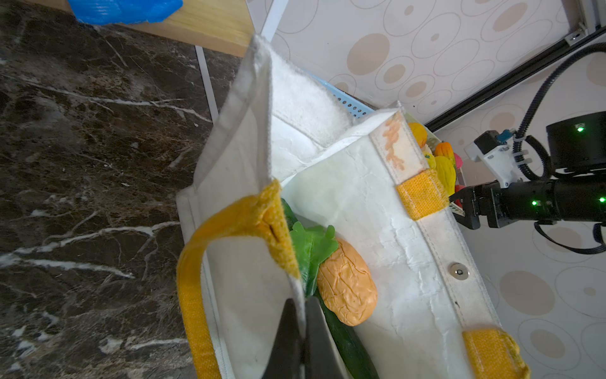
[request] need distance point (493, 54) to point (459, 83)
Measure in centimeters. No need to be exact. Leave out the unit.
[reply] 10
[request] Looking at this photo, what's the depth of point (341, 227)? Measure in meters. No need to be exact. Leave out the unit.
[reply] 0.26
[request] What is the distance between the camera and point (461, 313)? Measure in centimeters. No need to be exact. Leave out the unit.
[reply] 21
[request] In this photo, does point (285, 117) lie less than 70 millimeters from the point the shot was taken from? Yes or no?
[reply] No
